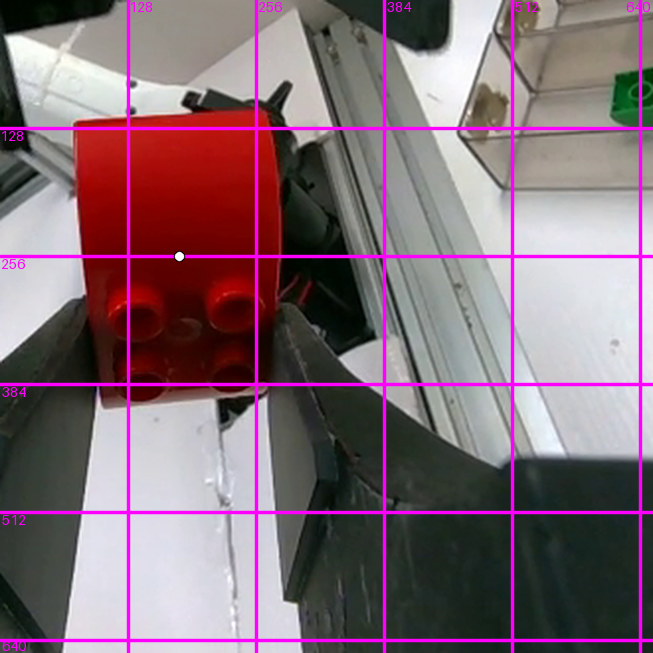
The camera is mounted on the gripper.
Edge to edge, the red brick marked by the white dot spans 0.032 m.
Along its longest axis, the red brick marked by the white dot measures 0.050 m.
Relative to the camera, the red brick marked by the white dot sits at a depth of 0.123 m.
